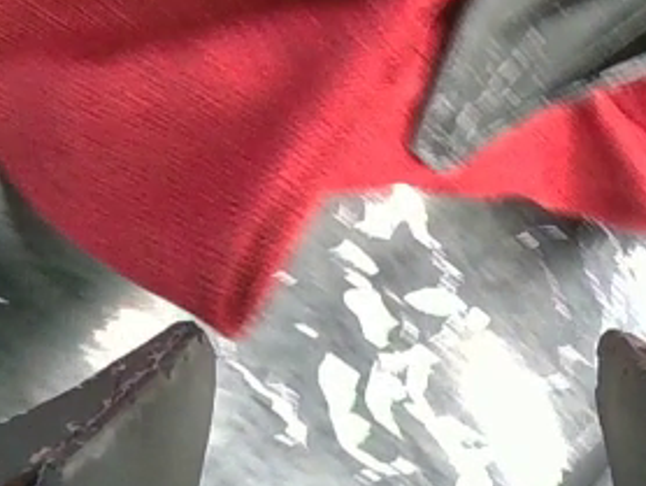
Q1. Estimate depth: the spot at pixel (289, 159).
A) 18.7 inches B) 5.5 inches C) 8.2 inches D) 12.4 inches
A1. B

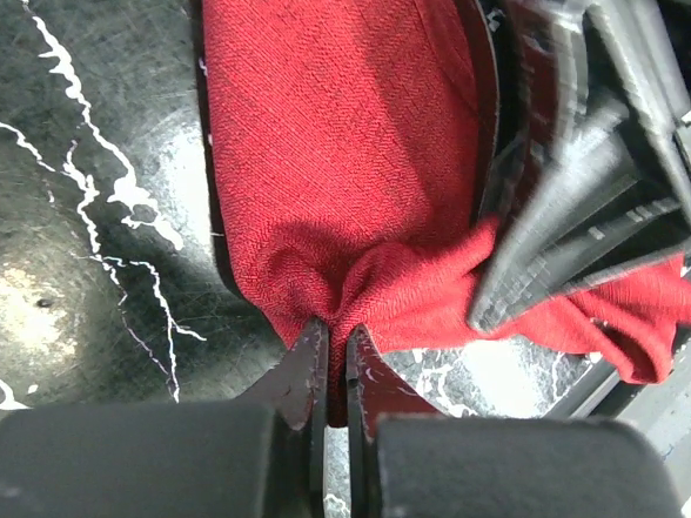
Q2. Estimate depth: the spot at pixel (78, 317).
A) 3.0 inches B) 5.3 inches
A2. B

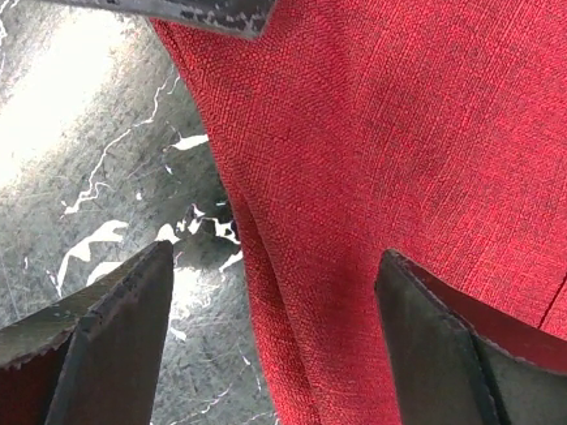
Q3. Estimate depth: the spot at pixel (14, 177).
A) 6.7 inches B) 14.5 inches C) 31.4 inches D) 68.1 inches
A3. A

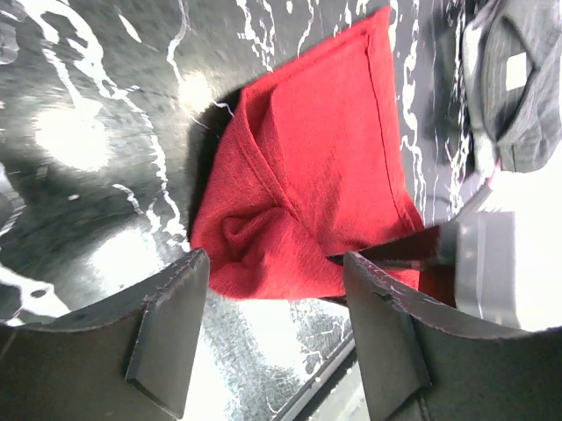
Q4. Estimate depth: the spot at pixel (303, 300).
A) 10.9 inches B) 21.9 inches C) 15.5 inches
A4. A

